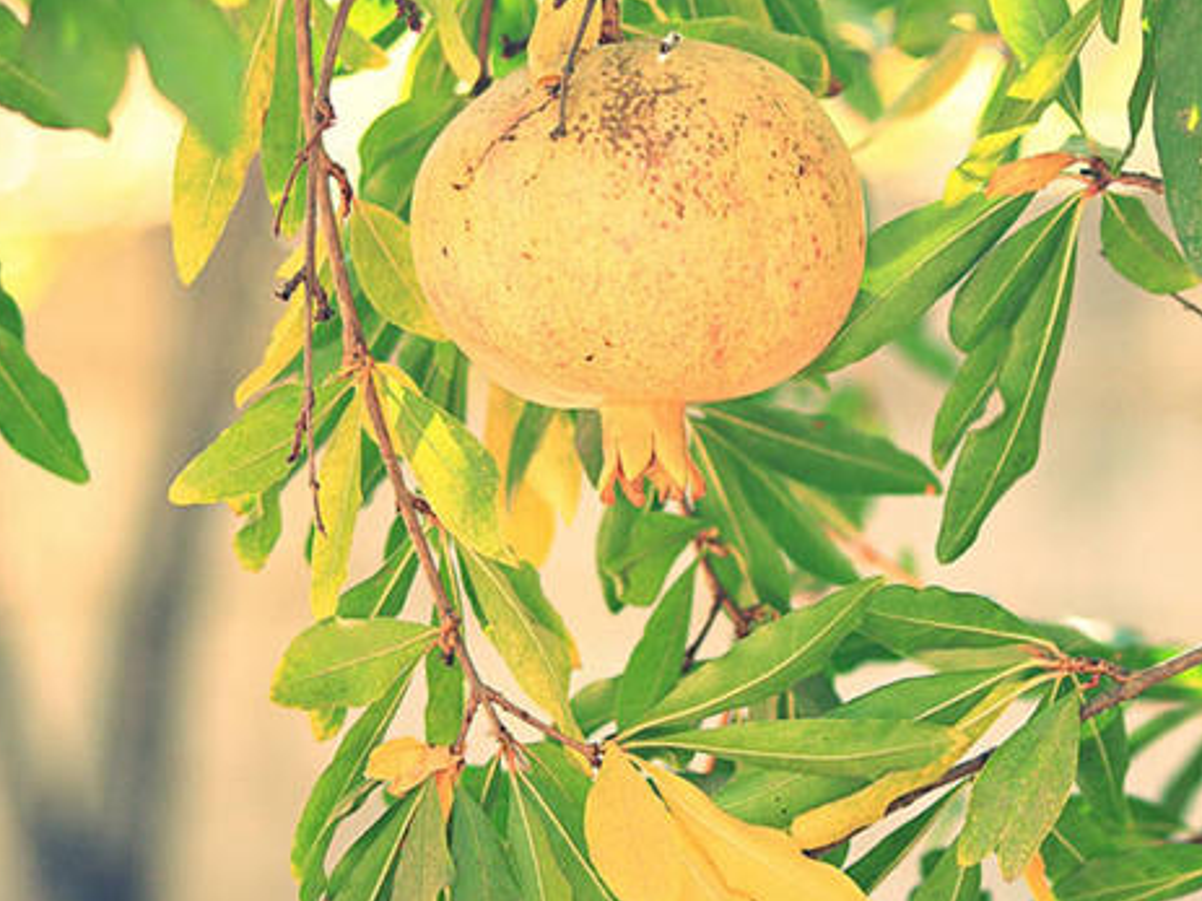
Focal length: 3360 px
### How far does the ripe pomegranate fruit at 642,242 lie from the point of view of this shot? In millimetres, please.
600

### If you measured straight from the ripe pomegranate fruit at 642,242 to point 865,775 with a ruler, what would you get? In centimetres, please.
13.2

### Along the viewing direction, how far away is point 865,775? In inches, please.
26.3

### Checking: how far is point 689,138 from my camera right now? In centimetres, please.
60.2

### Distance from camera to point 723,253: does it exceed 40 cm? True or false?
True

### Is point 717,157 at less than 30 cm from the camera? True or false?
False

